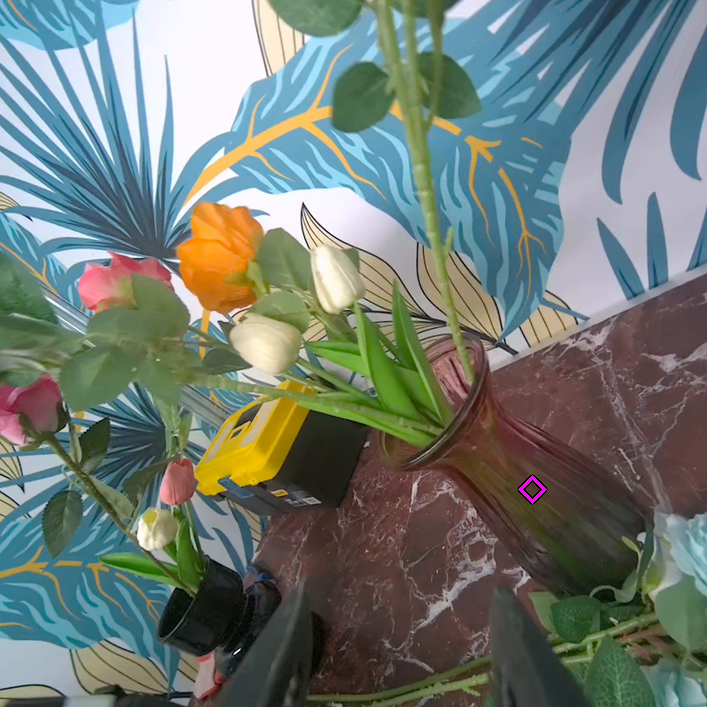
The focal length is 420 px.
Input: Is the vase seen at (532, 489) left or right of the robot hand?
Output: right
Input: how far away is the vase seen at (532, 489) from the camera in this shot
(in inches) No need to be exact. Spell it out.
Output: eleven inches
